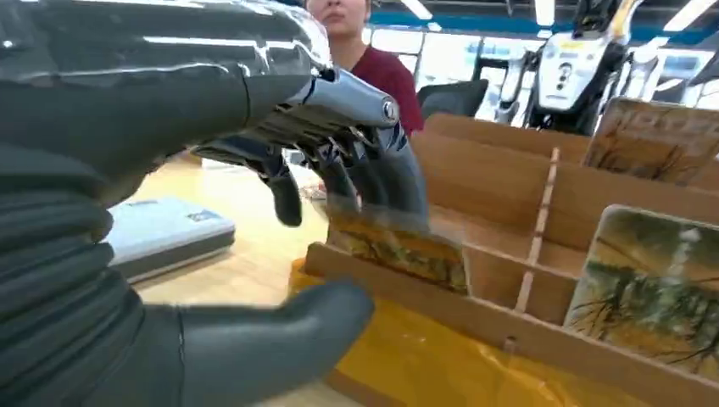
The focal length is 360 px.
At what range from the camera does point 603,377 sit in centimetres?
12.2

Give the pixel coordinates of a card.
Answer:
[402, 249]

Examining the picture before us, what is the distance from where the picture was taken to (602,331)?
0.14 metres

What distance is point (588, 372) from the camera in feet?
0.41

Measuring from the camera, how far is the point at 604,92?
53.22 inches

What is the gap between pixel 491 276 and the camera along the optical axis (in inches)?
6.27
